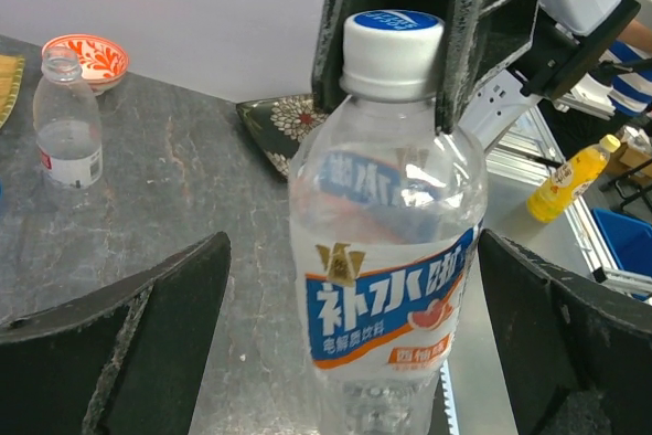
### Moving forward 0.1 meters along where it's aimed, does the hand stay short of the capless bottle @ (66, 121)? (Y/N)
Y

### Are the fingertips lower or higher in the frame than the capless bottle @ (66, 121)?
lower

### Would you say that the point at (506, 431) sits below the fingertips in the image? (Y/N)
Y

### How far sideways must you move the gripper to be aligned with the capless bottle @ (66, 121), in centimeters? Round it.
30 centimeters left

